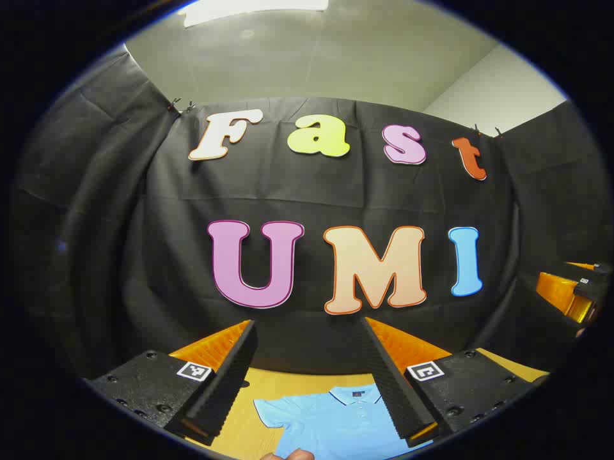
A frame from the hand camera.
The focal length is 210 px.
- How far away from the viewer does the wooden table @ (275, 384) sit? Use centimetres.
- 48.3 centimetres
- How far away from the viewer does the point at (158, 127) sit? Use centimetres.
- 74.6 centimetres
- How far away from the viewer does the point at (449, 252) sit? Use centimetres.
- 57.2 centimetres
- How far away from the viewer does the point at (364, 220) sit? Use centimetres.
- 62.1 centimetres
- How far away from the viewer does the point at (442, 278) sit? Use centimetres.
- 54.9 centimetres
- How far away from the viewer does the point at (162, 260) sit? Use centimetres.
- 58.9 centimetres
